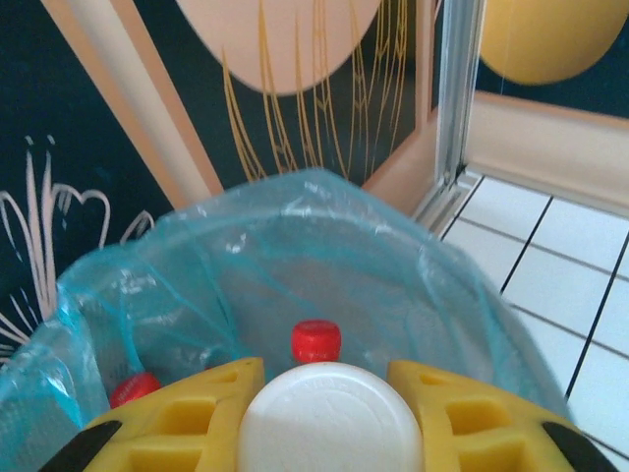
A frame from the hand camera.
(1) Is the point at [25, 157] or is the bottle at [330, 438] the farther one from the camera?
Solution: point at [25, 157]
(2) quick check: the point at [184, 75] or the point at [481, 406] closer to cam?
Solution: point at [481, 406]
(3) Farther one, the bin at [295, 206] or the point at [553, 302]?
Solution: point at [553, 302]
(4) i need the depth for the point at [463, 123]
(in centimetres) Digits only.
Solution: 60.3
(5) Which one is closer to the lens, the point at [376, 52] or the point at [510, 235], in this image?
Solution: point at [376, 52]
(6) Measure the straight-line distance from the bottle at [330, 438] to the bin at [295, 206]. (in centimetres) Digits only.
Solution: 17.4
